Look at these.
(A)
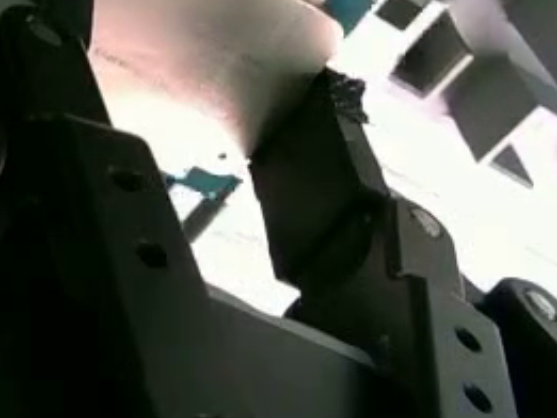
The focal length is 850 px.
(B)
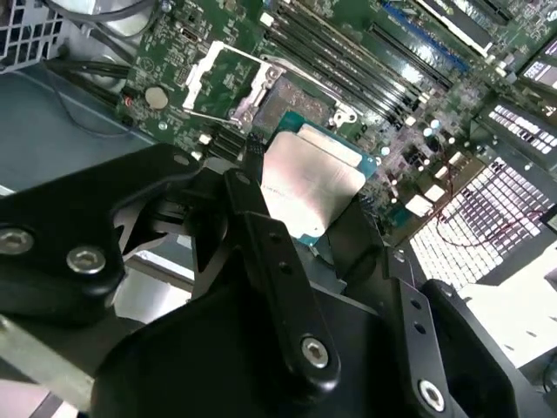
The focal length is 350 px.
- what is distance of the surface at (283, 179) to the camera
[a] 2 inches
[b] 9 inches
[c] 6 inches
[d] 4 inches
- [c] 6 inches
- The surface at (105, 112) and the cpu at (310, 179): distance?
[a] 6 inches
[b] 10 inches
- [b] 10 inches
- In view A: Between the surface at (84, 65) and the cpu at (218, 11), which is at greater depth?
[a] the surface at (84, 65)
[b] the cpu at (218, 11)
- [b] the cpu at (218, 11)
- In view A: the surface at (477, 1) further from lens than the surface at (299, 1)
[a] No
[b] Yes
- [b] Yes
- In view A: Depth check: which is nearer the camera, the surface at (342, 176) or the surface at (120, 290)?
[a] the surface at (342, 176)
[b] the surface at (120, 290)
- [b] the surface at (120, 290)
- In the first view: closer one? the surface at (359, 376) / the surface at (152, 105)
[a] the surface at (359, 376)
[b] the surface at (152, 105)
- [a] the surface at (359, 376)
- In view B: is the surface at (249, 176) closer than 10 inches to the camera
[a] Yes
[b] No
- [a] Yes
